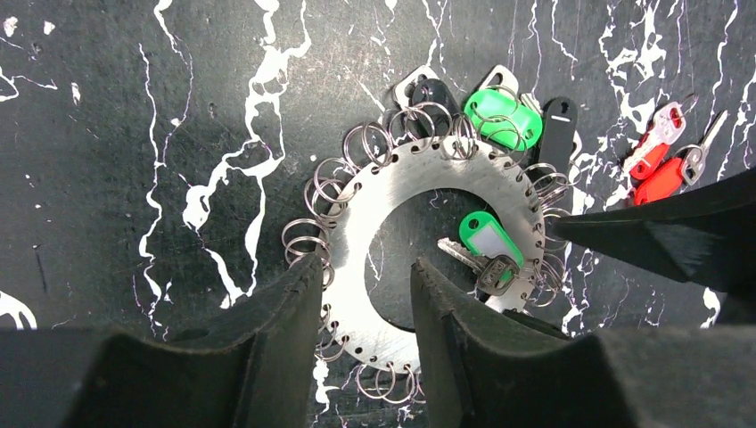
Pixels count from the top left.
Q: Does the glossy green key at [489, 102] have a width larger than 0.045 meters? Answer yes or no.
A: No.
Q: What is the true 3D distance from the glossy green key at [489, 102] to the red key at [662, 185]? (in meters) Just the number.
A: 0.144
Q: Depth-wise, the glossy green key at [489, 102] or the red key at [662, 185]: which comes first?
A: glossy green key
